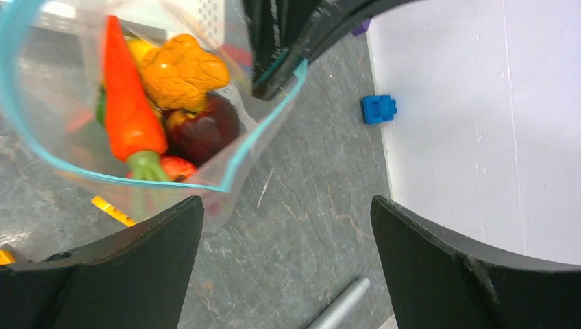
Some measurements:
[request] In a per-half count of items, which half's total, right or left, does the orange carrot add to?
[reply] left
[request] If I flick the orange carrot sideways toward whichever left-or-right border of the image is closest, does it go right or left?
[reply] left
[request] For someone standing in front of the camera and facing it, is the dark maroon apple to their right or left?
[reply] right
